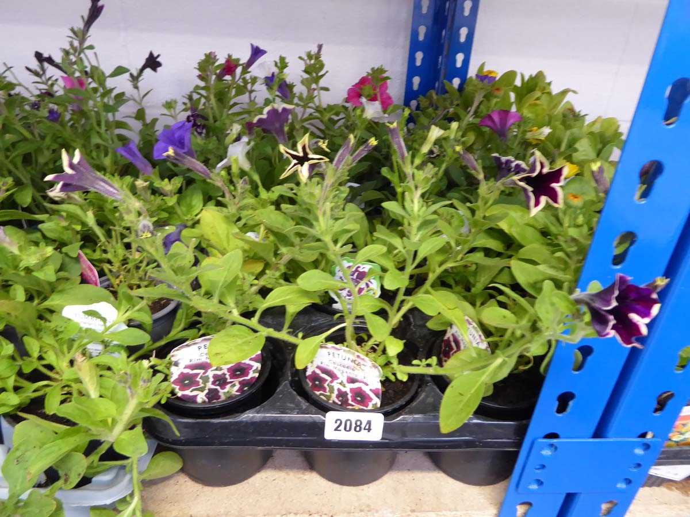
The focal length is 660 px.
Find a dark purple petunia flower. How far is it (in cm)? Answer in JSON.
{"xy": [622, 309], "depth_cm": 47.7}
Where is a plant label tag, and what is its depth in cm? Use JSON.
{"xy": [345, 378], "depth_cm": 63.6}
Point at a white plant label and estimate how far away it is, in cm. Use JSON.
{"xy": [94, 321], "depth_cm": 64.5}
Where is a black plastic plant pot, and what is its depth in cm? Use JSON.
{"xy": [228, 403], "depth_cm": 64.6}
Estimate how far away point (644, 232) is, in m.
0.511
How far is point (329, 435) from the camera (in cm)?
63.4
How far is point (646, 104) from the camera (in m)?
0.468
